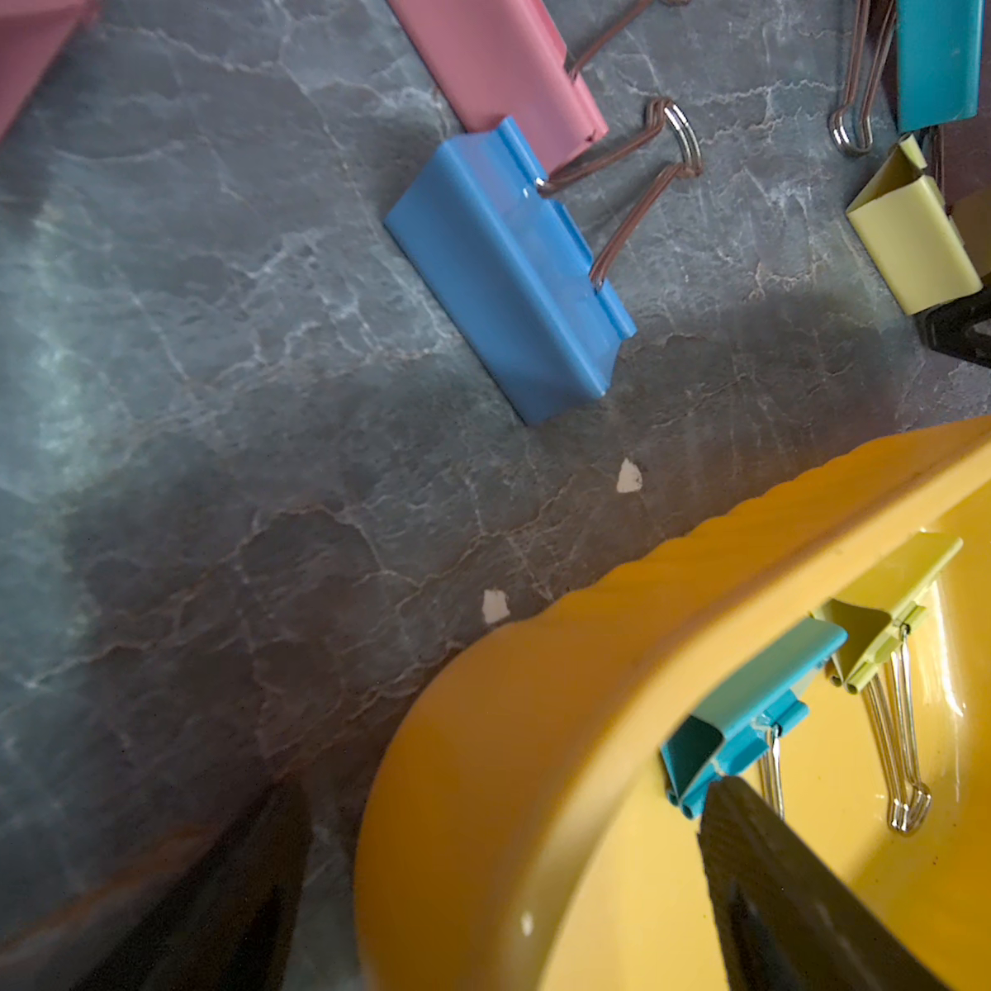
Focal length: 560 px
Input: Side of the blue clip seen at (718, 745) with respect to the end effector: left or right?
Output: right
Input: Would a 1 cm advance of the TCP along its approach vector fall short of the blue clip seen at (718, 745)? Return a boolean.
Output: true
